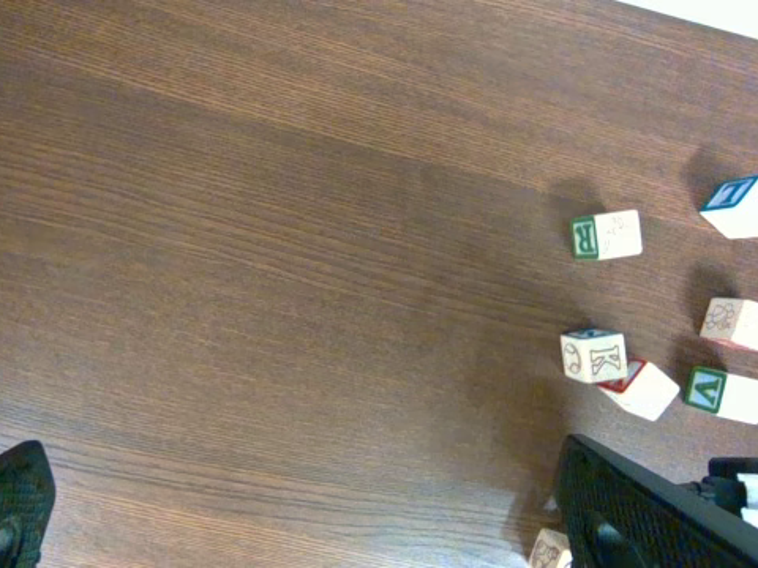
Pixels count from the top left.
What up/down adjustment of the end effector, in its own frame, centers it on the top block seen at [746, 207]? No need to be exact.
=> 0.03 metres down.
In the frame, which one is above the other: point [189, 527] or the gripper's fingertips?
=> The gripper's fingertips.
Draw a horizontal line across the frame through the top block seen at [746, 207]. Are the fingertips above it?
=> No.
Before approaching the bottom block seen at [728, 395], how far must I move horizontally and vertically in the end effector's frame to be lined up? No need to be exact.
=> 0.29 metres right / 0.15 metres down.
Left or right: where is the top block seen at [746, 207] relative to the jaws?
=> Right.
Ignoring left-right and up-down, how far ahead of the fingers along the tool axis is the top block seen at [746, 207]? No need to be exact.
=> ~0.26 metres.
